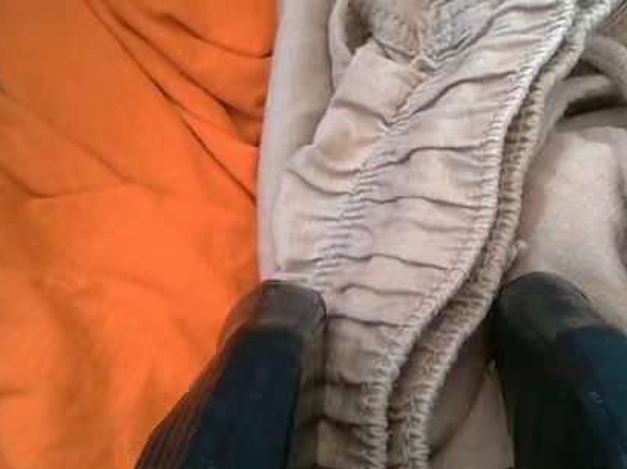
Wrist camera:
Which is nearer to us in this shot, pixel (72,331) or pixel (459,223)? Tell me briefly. Closer: pixel (459,223)
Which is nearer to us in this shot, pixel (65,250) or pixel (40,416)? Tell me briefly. Closer: pixel (40,416)
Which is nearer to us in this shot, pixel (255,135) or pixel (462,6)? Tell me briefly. Closer: pixel (462,6)
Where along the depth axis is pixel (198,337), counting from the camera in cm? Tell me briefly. Around 11.6 cm.
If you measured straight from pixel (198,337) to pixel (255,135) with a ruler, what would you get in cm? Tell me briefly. 4.6 cm or so.
